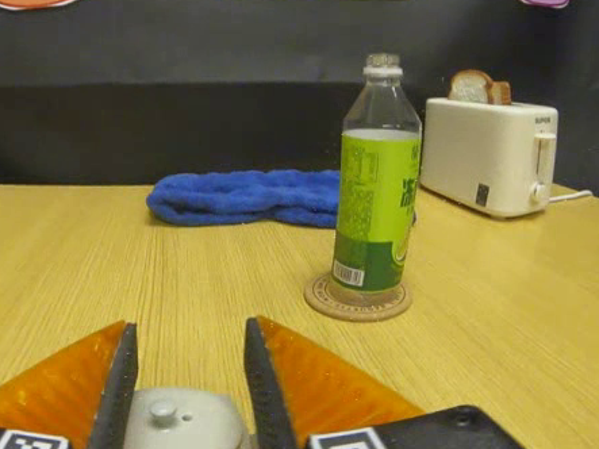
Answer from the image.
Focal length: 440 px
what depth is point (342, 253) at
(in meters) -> 0.331 m
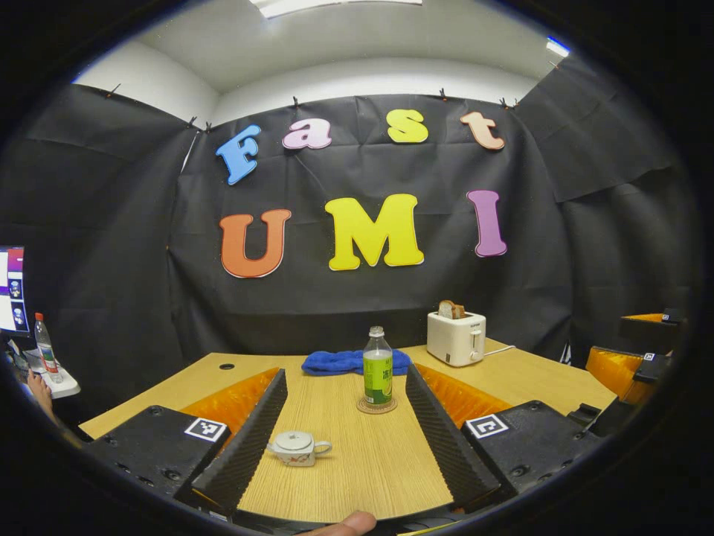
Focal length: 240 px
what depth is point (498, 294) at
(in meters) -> 0.807 m
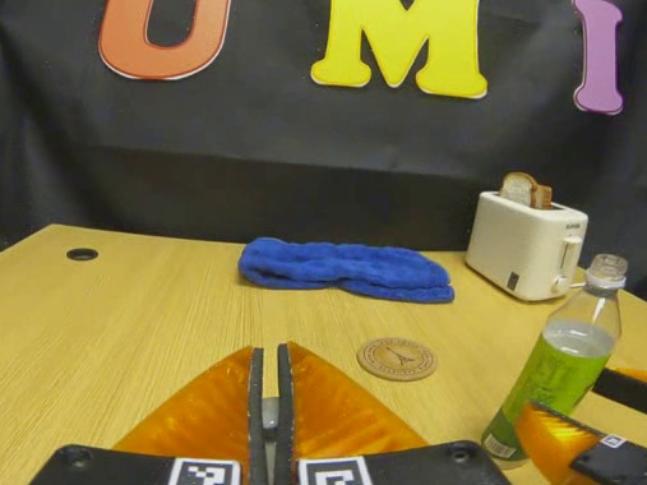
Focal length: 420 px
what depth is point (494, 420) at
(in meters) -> 0.277 m
